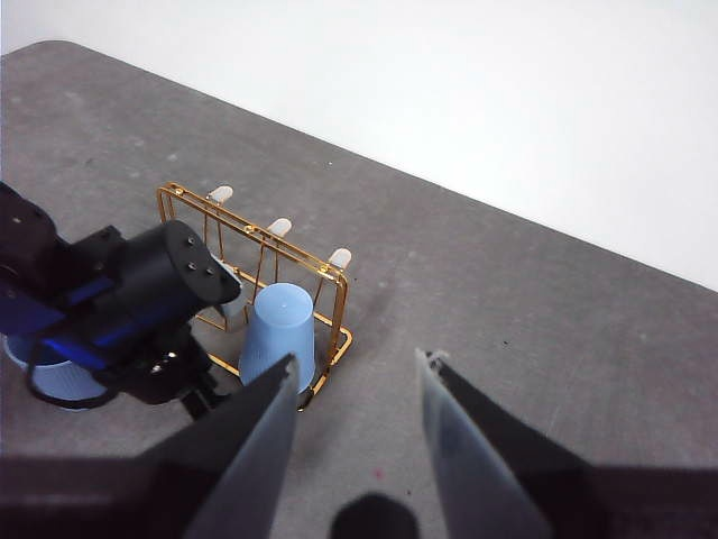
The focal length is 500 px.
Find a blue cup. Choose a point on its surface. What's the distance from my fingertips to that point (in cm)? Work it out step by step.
Where the fingertips would meet: pixel (367, 365), depth ≈ 13.4 cm
Blue cup: pixel (281, 330), depth ≈ 46.6 cm
Ahead = object depth − fingertip depth = 46.6 − 13.4 = 33.2 cm
Right of the fingertips ≈ -8.0 cm
Down from the fingertips ≈ 3.2 cm
Straight-line distance = √(ahead² + right² + down²) = √(33.2² + (-8.0)² + 3.2²) = 34.3 cm
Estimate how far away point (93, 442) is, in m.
0.504
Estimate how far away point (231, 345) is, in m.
0.605
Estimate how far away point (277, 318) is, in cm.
46.7
